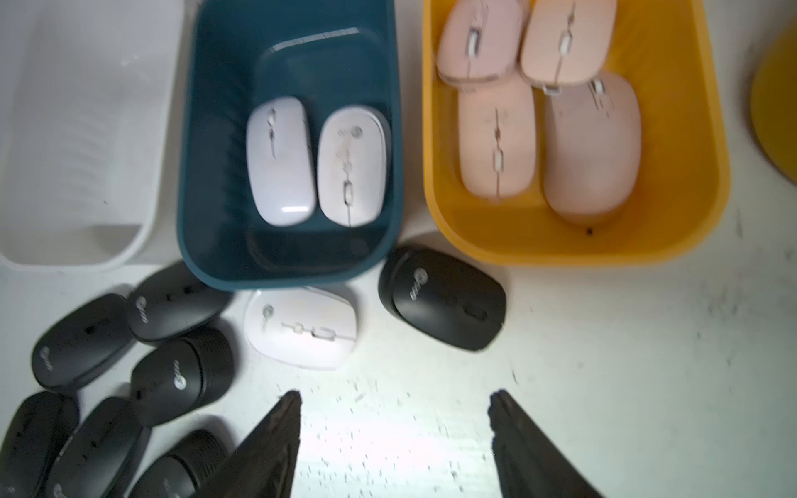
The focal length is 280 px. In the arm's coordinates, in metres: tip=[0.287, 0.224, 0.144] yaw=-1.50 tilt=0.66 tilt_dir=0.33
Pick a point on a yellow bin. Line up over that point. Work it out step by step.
Yellow bin: pixel (507, 232)
Where the gripper would land: (429, 345)
Gap right in the picture ~ 0.063 m
Gap up in the picture ~ 0.084 m
Picture right, in the arm's axes = (cos(yaw), sin(yaw)) = (cos(-1.50), sin(-1.50)) = (0.071, -0.997)
Picture up, in the arm's axes = (-sin(yaw), cos(yaw)) = (0.997, 0.071)
Move = gap right * picture right + gap up * picture up = 0.063 * (0.071, -0.997) + 0.084 * (0.997, 0.071) = (0.088, -0.057) m
Target = tip + move = (0.287, 0.224) + (0.088, -0.057) = (0.375, 0.167) m
Length of the move = sqrt(0.088**2 + (-0.057)**2) = 0.105 m
Lined up already (within 0.02 m)? 0.105 >= 0.02, so no
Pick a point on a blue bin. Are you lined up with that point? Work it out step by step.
Blue bin: pixel (314, 50)
Where the gripper would land: (429, 345)
Gap right in the picture ~ -0.110 m
Gap up in the picture ~ 0.258 m
Picture right, in the arm's axes = (cos(yaw), sin(yaw)) = (cos(-1.50), sin(-1.50)) = (0.071, -0.997)
Picture up, in the arm's axes = (-sin(yaw), cos(yaw)) = (0.997, 0.071)
Move = gap right * picture right + gap up * picture up = -0.110 * (0.071, -0.997) + 0.258 * (0.997, 0.071) = (0.249, 0.128) m
Target = tip + move = (0.287, 0.224) + (0.249, 0.128) = (0.536, 0.352) m
Length of the move = sqrt(0.249**2 + 0.128**2) = 0.280 m
Lined up (within 0.02 m)? 0.280 >= 0.02, so no
